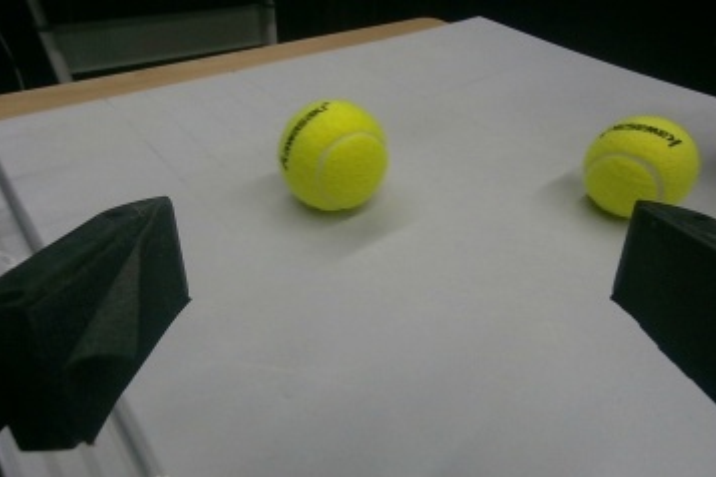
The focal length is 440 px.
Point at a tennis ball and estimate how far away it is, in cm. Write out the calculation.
Location: (333, 155)
Opposite edges: (332, 101), (332, 209)
Apparent size = 209 - 101 = 108 px
Actual size ≈ 6.2 cm
Depth = focal length * actual size / apparent size = 440 * 6.2 / 108 = 25.3 cm
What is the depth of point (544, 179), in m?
0.330
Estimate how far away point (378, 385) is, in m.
0.191
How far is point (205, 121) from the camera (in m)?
0.356
